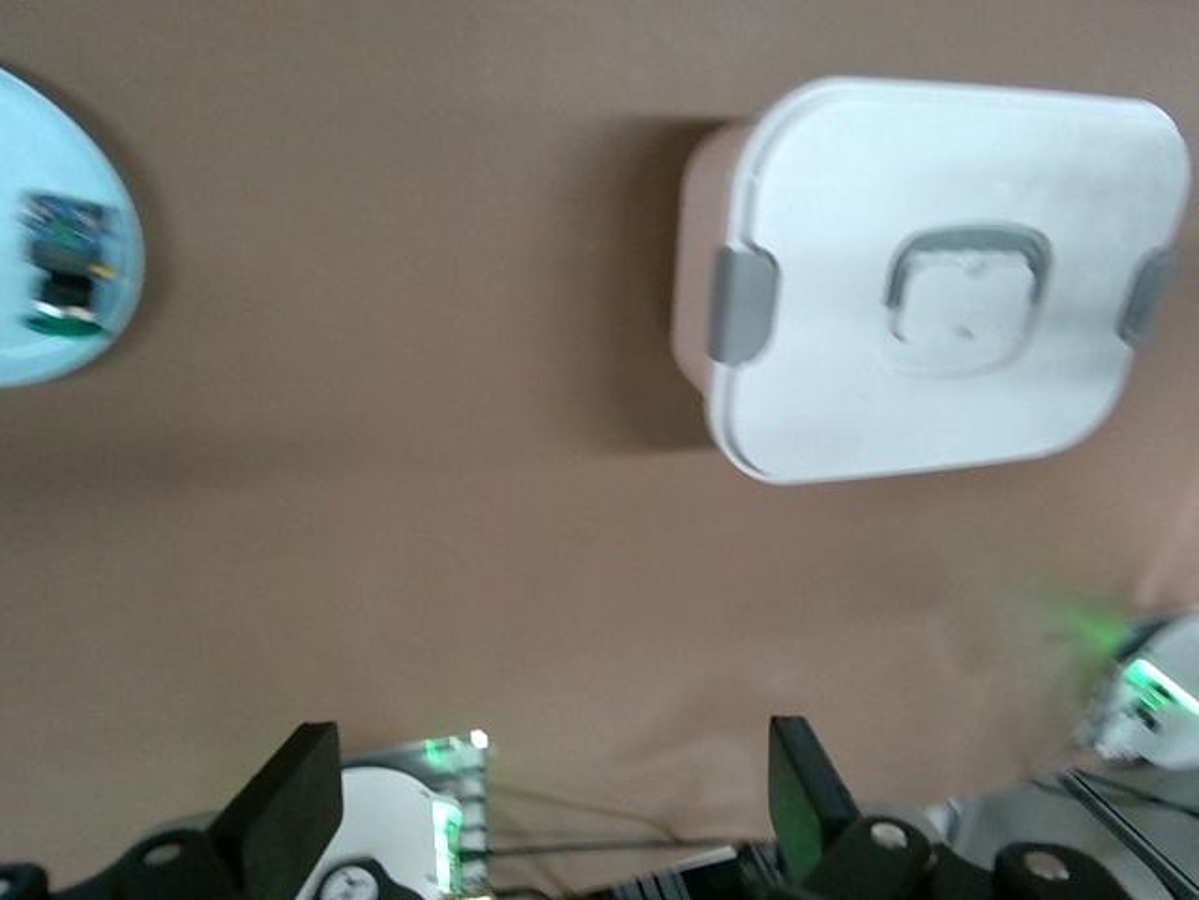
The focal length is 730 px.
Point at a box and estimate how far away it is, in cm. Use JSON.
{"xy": [935, 169], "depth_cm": 40.5}
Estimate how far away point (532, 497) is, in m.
0.59
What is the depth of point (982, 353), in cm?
47.7
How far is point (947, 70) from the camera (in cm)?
54.8
